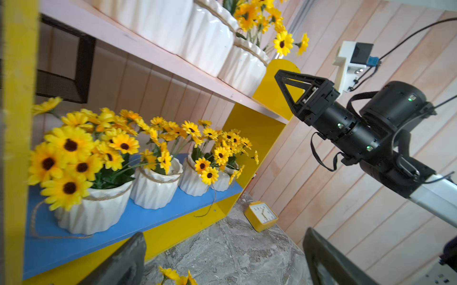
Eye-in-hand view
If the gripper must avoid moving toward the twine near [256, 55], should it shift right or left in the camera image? Left
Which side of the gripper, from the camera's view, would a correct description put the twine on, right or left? Right
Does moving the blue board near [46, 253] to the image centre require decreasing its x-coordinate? No
